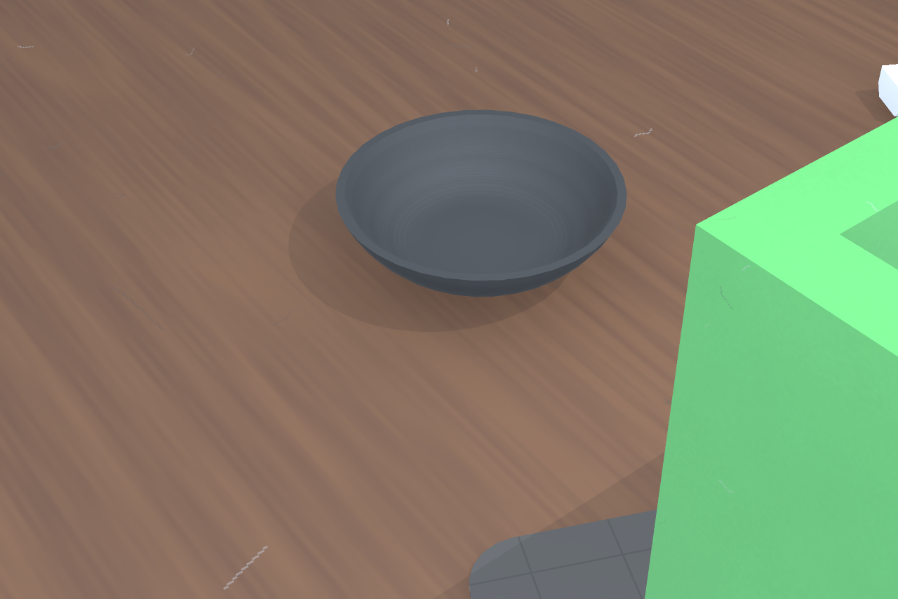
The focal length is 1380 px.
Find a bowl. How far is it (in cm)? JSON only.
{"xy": [480, 200], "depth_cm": 47.6}
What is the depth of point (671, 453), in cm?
21.7
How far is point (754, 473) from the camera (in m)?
0.202
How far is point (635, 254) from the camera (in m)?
0.459
